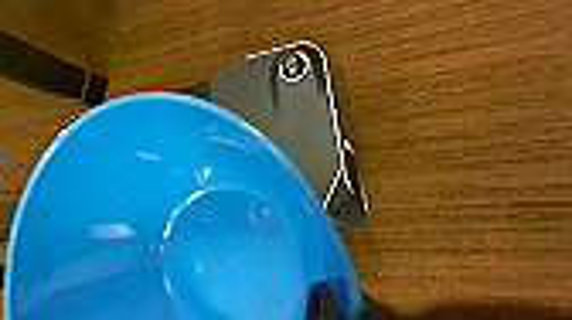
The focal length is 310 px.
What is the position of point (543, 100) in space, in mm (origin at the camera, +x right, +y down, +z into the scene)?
(559, -130, 666)

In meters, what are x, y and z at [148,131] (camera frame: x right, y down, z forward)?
(-0.072, -0.015, 0.162)

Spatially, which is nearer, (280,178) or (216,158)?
(280,178)

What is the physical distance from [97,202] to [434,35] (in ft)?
2.686

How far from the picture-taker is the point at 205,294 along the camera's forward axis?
0.597 ft

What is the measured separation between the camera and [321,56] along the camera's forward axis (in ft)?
1.924

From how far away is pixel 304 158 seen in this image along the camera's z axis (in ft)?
1.813

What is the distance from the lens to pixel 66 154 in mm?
157

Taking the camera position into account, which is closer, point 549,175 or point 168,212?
point 168,212

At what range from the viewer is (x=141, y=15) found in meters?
1.075

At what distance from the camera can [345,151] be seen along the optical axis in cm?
56.4

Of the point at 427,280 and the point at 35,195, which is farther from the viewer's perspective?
the point at 427,280

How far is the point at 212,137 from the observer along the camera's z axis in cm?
15.8

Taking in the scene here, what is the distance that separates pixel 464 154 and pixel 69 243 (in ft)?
2.481

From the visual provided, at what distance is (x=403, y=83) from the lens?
0.768 meters

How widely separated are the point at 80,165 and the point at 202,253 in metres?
0.083

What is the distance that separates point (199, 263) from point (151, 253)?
0.032 metres

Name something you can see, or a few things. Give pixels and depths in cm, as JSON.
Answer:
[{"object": "blue bowl", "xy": [171, 222], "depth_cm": 19.2}]
